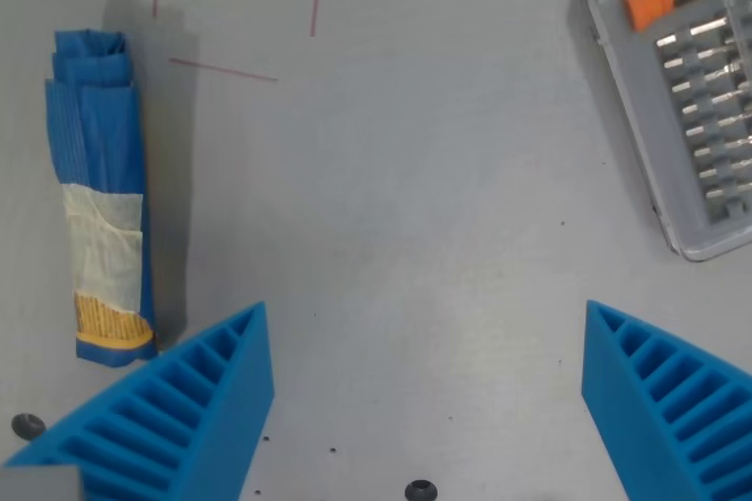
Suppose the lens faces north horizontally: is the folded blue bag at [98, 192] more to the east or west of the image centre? west
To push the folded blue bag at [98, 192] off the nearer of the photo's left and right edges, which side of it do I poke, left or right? right
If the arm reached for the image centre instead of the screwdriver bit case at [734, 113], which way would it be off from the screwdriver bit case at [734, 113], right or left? left
